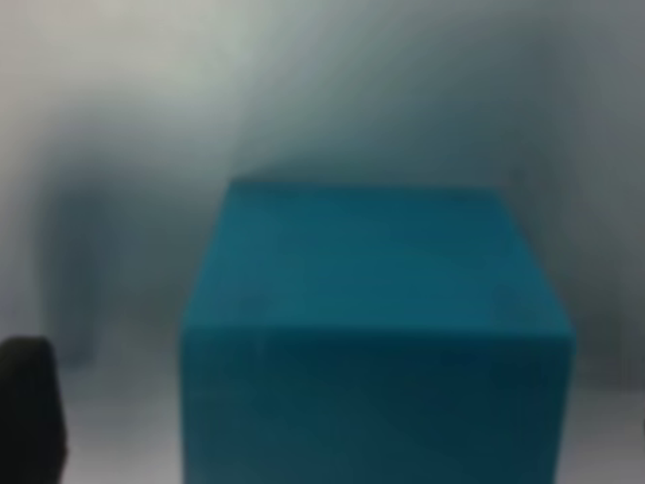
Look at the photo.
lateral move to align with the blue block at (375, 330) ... 0.2 centimetres to the right.
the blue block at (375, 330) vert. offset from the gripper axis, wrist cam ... 2.1 centimetres up.
